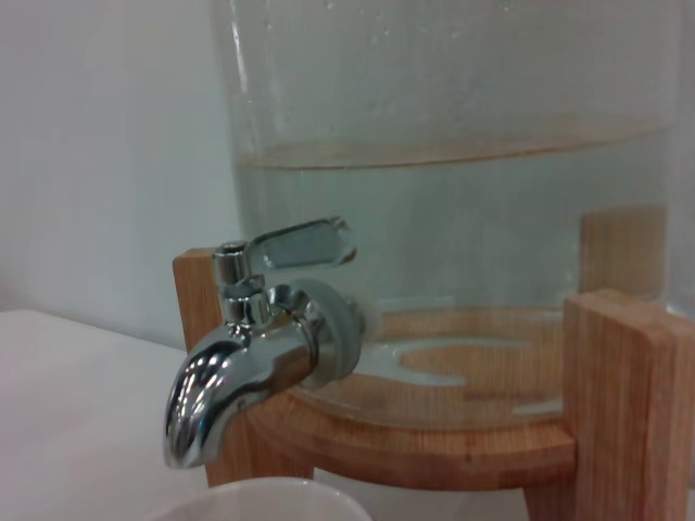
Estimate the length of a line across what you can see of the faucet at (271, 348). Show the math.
Real size ~ 4.3 cm
Endpoints: (214, 330), (350, 373)
Apparent size = sqrt((350 - 214)**2 + (373 - 330)**2) = 143 px
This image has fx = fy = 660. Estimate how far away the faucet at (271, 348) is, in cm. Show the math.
Distance from the camera = focal length * real size / apparent size = 660 * 4.3 / 143 = 19.8 cm
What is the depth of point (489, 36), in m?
0.17
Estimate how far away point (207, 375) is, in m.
0.17
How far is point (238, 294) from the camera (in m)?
0.18
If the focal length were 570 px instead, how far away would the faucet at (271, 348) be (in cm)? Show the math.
Distance from the camera = focal length * real size / apparent size = 570 * 4.3 / 143 = 17.1 cm
